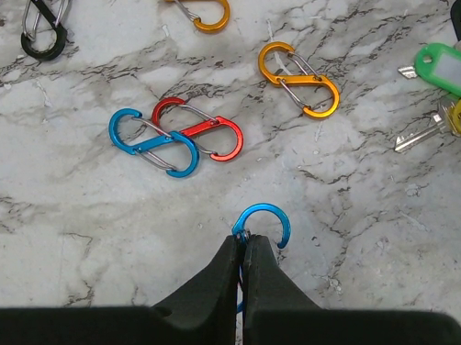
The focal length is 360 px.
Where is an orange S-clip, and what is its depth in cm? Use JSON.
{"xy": [311, 79], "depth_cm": 19.3}
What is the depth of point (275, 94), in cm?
19.7
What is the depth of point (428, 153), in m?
0.199
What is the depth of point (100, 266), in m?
0.189
